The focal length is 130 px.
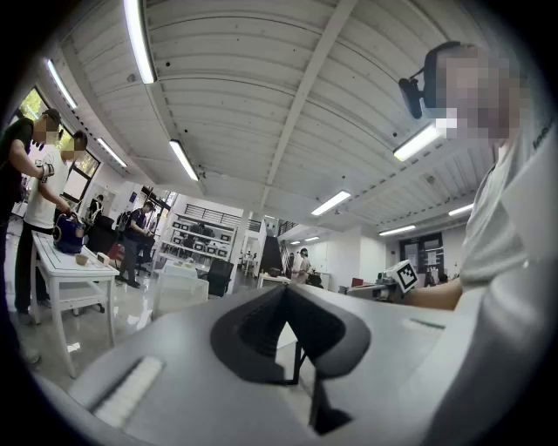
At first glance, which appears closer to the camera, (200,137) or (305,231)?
(200,137)

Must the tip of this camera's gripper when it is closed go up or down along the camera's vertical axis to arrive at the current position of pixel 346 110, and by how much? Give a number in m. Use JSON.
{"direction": "up", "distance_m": 1.362}

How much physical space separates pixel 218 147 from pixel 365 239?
487.3 centimetres

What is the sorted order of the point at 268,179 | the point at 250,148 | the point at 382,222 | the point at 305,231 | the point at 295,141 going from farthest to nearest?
the point at 305,231 → the point at 382,222 → the point at 268,179 → the point at 250,148 → the point at 295,141

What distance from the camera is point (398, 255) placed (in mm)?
4270

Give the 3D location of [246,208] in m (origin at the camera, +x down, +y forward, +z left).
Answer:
(-0.397, 4.153, 1.170)

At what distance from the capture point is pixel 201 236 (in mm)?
3146

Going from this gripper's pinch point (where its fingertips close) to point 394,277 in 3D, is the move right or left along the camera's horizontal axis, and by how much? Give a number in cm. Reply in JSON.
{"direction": "right", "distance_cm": 28.5}

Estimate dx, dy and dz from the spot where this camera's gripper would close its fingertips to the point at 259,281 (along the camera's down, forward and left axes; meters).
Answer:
(1.709, 3.409, 0.664)

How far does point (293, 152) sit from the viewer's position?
2007 millimetres

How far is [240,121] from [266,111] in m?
0.430

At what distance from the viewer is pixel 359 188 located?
99.15 inches

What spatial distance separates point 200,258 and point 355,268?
531.0 cm

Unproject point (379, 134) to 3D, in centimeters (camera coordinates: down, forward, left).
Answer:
(-115.5, 130.8, -130.1)

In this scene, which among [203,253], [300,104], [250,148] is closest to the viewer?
[300,104]

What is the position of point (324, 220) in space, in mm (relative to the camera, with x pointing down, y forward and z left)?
(2, 4189, -1406)

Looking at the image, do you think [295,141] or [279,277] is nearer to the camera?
[295,141]

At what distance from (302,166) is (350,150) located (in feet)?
2.938

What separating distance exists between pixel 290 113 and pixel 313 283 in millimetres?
2457

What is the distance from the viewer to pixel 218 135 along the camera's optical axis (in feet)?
5.941

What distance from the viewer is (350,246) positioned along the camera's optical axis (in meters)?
4.258

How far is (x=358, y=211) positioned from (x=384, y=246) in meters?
2.187

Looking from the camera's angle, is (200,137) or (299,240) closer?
(200,137)

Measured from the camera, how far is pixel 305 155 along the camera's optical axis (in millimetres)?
2014

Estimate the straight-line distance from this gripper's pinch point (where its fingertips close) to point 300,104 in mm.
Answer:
1650

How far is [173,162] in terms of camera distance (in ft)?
8.379

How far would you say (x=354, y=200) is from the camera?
289.7cm
